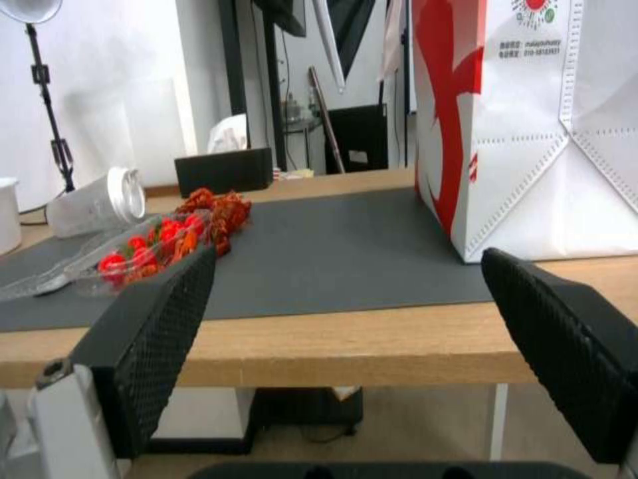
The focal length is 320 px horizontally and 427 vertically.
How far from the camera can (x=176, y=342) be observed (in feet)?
0.300

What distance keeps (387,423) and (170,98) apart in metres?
1.115

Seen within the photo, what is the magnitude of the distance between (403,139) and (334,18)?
4.940 ft

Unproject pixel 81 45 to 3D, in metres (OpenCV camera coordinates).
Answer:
(-0.665, -0.400, 0.890)

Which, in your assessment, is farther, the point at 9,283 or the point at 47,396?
the point at 9,283

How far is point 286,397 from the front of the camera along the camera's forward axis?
132.8 centimetres

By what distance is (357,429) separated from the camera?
122.7cm

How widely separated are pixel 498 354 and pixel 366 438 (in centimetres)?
109.4

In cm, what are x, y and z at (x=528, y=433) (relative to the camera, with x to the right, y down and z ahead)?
(73.2, 51.6, 111.7)

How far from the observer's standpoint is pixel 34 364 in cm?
28.2

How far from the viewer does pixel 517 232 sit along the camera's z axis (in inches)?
12.75

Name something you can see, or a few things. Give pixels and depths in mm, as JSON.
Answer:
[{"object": "bag", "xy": [532, 120], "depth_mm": 304}]

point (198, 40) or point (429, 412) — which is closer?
point (198, 40)

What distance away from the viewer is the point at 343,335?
261 millimetres

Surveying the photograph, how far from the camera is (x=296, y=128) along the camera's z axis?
75.30 inches

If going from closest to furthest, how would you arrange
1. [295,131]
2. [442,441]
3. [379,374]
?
[379,374]
[442,441]
[295,131]

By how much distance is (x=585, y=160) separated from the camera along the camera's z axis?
306 mm

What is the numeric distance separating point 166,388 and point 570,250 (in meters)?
0.375
